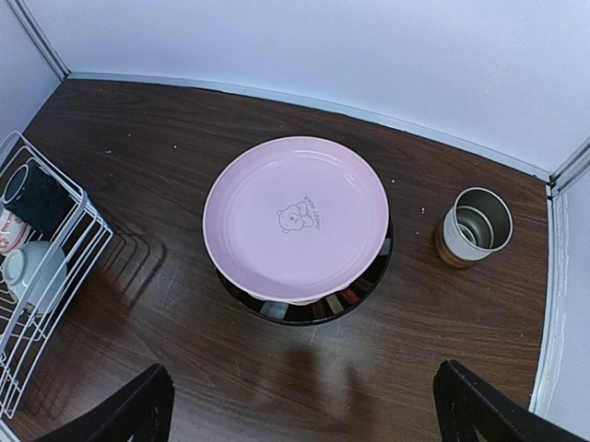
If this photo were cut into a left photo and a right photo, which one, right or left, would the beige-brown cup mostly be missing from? left
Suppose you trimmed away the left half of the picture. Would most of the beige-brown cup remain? yes
